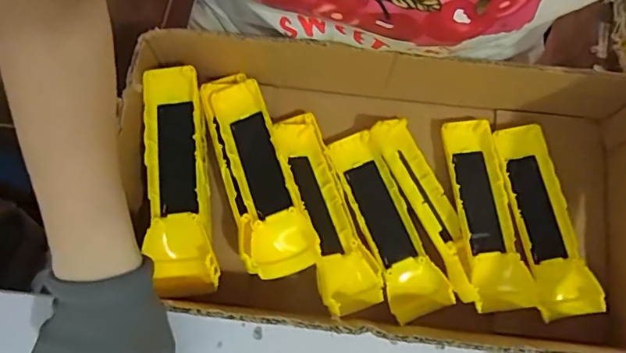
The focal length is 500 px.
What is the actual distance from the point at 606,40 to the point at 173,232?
1.646ft

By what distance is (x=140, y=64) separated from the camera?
39.6cm

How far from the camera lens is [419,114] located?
1.516 feet

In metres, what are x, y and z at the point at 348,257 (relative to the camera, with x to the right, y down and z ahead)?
(0.029, 0.066, 0.407)

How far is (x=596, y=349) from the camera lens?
1.165ft

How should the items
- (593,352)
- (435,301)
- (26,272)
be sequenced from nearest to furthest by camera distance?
(593,352)
(435,301)
(26,272)

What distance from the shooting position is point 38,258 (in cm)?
64.4

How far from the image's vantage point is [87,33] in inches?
12.70

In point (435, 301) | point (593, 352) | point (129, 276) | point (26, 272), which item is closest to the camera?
point (129, 276)

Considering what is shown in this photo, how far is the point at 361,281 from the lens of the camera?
0.403 metres

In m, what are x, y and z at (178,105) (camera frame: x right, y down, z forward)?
(-0.110, -0.058, 0.407)

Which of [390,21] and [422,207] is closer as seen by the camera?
[390,21]

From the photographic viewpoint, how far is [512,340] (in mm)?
357

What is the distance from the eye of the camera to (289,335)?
1.266ft

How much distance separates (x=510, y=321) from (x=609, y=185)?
0.514ft

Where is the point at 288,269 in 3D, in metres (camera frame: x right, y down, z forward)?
(-0.019, 0.070, 0.378)

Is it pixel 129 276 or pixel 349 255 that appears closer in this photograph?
pixel 129 276

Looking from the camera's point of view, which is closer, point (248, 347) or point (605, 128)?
point (248, 347)

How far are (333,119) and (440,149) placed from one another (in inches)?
4.01

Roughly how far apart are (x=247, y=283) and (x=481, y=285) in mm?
194

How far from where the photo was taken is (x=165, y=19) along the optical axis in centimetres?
79.3

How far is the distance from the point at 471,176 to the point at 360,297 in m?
0.149

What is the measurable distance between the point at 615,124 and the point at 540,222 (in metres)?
0.108
